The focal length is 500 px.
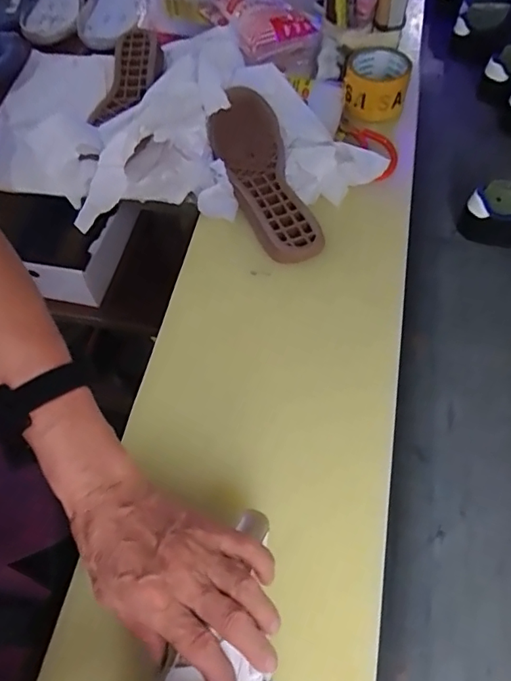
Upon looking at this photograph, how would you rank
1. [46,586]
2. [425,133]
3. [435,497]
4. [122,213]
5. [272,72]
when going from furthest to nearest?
[425,133], [122,213], [272,72], [435,497], [46,586]

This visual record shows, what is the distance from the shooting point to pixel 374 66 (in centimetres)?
77.6

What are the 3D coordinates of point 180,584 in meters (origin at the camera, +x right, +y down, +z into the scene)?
(-0.050, 0.165, 0.329)

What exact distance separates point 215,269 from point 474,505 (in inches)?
15.35

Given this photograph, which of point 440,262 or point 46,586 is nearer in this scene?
point 46,586

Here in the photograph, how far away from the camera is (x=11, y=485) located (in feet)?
1.451

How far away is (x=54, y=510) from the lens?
472 mm

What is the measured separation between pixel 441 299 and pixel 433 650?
433 mm

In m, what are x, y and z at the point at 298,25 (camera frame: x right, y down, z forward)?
(0.063, -0.460, 0.781)

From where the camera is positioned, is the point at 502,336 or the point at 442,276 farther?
the point at 442,276

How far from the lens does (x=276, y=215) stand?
64.6 centimetres

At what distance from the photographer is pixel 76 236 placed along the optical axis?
0.866m

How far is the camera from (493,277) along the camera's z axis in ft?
2.300

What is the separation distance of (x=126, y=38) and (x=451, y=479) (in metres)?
0.770

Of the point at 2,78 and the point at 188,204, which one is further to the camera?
the point at 2,78

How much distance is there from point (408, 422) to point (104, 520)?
1.167 ft

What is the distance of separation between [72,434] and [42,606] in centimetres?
19.3

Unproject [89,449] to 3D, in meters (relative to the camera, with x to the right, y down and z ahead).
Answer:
(-0.121, 0.080, 0.363)

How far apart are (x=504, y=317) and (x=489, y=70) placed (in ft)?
1.504

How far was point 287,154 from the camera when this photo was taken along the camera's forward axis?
722mm

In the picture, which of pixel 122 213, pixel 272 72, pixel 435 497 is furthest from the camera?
pixel 122 213

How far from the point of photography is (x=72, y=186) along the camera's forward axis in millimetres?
653

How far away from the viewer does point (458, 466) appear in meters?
0.540
